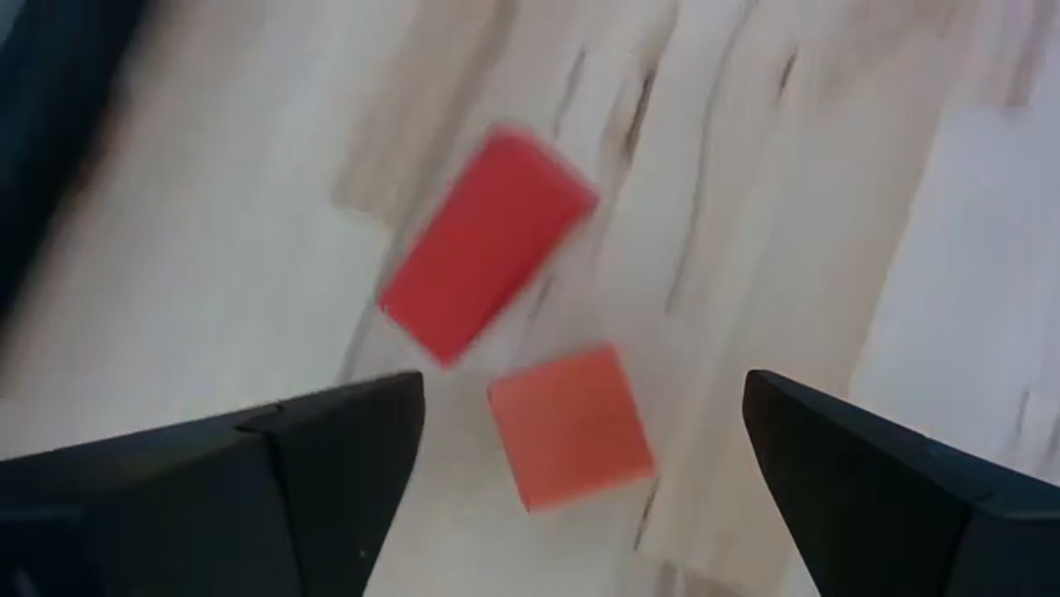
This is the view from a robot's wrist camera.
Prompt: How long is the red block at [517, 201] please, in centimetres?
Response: 6.1

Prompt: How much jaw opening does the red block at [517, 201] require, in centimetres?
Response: 2.9

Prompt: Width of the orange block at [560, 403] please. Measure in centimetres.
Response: 3.0

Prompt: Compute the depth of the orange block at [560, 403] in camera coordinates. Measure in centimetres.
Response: 11.5

